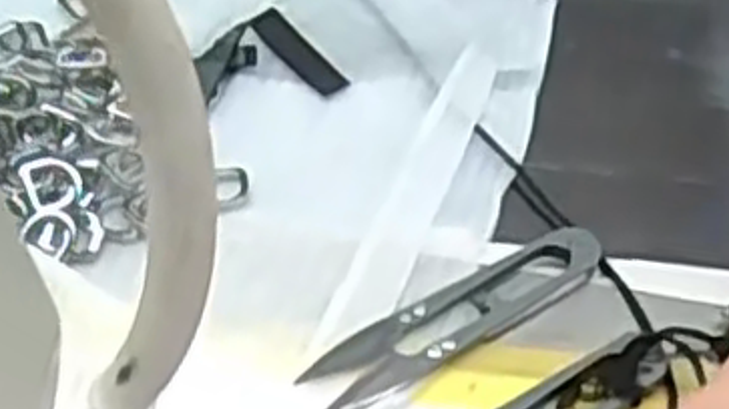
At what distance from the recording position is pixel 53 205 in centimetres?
40.4

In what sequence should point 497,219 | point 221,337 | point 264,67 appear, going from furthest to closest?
point 264,67, point 497,219, point 221,337

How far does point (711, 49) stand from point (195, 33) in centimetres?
19.1

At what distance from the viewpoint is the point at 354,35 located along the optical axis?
0.47 meters

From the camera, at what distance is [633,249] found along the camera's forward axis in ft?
1.34

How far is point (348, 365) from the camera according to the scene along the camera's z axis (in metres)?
0.37

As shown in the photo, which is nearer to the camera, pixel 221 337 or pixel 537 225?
pixel 221 337

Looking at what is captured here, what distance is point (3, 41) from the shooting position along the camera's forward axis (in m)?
0.46

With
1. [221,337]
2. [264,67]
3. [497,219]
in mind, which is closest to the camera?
[221,337]

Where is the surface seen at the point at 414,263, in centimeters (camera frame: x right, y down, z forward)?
(1.6, 1.9, 39.8)

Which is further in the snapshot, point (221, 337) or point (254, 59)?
point (254, 59)

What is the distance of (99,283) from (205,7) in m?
0.14

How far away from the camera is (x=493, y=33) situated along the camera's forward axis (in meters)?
0.46

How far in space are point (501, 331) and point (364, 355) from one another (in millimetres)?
43

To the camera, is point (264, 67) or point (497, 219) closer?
point (497, 219)

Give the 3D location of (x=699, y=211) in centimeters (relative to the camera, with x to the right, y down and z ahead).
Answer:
(11.1, 0.2, 42.1)

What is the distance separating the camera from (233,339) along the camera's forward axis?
370mm

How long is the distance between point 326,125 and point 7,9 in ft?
0.43

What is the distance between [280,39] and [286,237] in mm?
95

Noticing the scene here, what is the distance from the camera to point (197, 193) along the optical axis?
149 mm

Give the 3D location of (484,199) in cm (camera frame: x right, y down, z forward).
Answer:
(4.0, -0.2, 42.0)

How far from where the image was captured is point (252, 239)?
398 mm

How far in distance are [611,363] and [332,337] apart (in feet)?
0.27
